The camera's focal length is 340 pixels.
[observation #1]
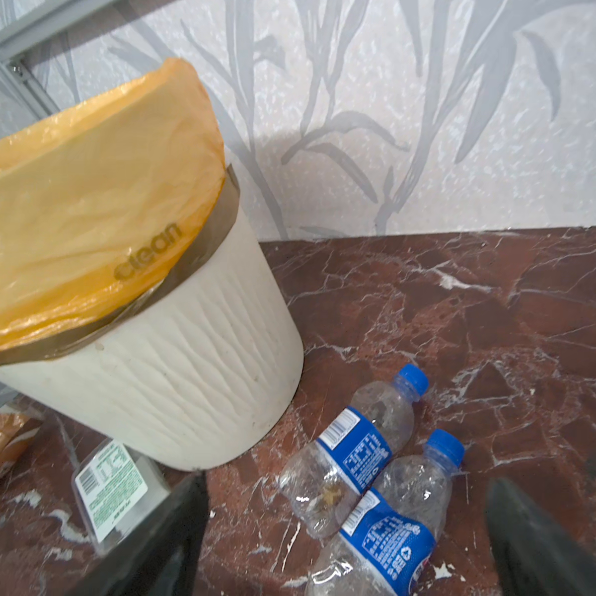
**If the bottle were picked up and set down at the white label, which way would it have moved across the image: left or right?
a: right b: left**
b: left

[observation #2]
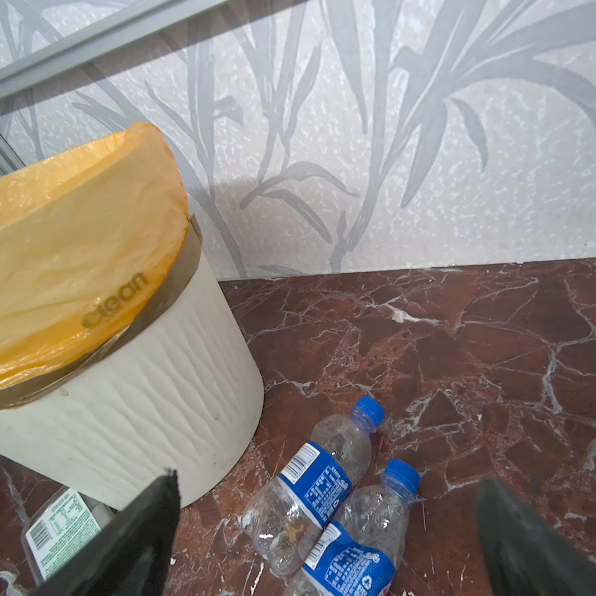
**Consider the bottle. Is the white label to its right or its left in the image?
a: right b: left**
b: left

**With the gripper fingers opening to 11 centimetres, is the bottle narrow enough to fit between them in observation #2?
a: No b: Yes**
b: Yes

